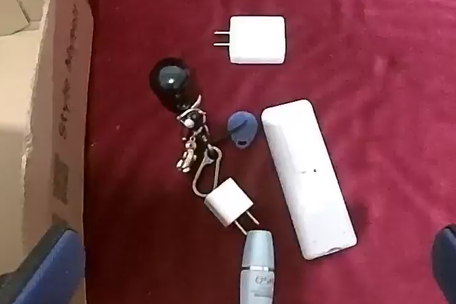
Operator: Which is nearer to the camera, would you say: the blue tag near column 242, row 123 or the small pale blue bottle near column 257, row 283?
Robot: The small pale blue bottle.
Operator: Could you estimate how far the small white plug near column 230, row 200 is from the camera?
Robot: Roughly 32.8 cm from the viewpoint.
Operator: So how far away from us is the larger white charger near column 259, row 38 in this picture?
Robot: Around 38.3 cm.
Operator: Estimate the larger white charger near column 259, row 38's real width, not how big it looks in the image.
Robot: Around 5.3 cm across.
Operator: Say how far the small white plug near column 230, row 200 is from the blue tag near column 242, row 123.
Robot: Looks like 7.3 cm.
